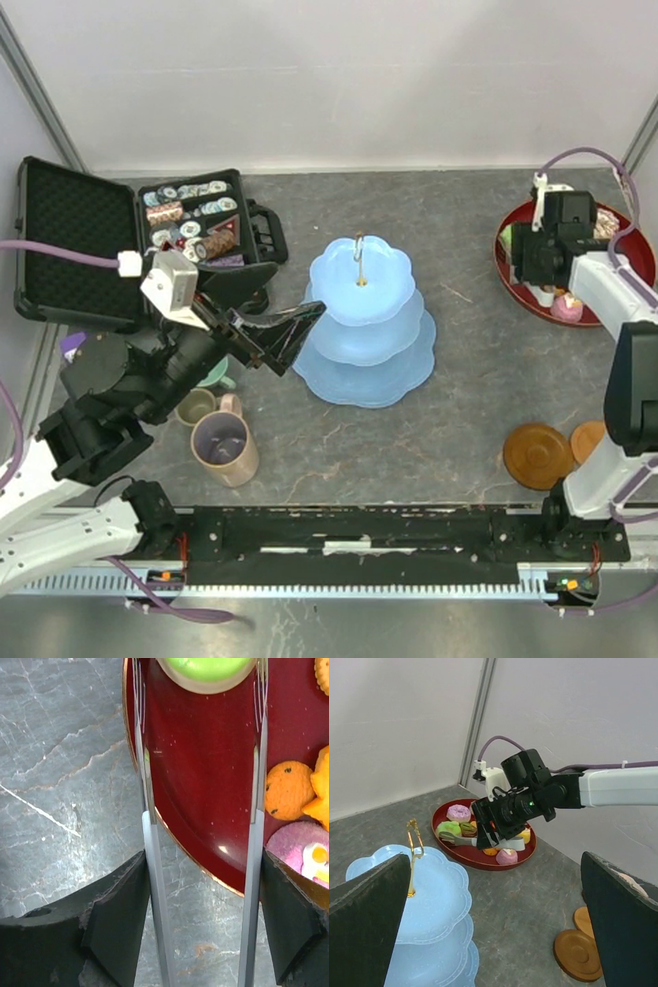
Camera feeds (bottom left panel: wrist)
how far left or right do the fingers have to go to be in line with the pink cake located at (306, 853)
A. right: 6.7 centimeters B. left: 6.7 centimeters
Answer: A. right: 6.7 centimeters
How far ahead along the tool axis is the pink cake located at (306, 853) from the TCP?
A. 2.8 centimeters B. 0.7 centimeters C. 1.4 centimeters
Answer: A. 2.8 centimeters
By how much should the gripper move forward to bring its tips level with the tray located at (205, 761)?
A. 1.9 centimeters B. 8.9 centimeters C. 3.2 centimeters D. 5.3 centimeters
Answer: B. 8.9 centimeters
